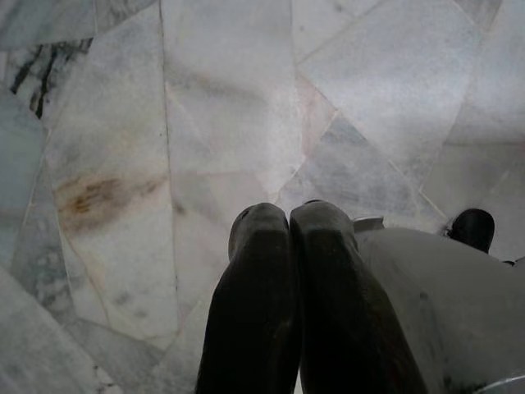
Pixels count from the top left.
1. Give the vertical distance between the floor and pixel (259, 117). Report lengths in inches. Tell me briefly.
It's 0.0 in up.
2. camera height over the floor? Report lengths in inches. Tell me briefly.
It's 25.8 in up.
